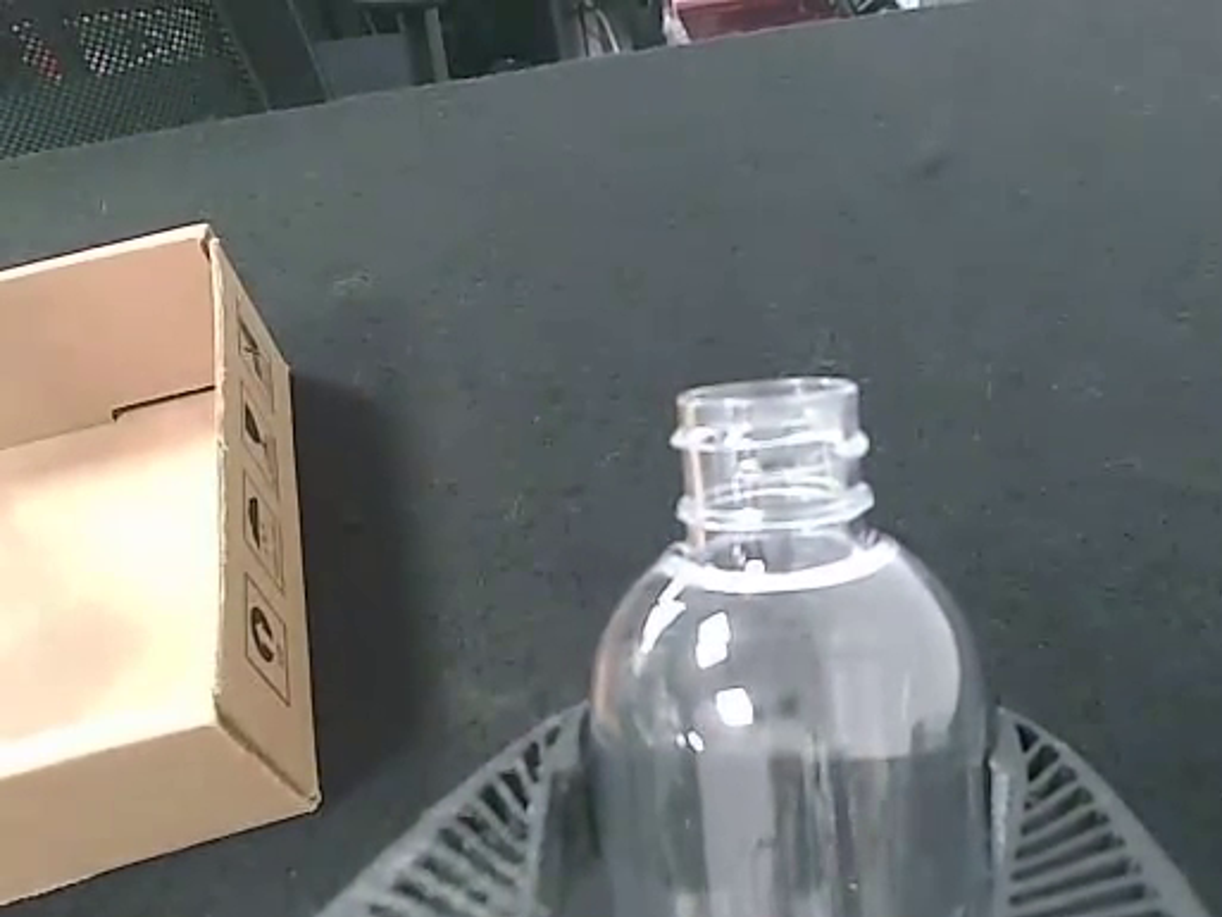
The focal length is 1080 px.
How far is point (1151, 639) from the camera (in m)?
0.25
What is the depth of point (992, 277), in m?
0.31
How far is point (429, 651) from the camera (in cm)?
26.3
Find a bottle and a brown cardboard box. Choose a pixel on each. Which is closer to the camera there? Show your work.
Bottle: pixel (792, 720), depth ~ 10.5 cm
Brown cardboard box: pixel (156, 689), depth ~ 26.2 cm
Comparison: 10.5 < 26.2
Closer: bottle
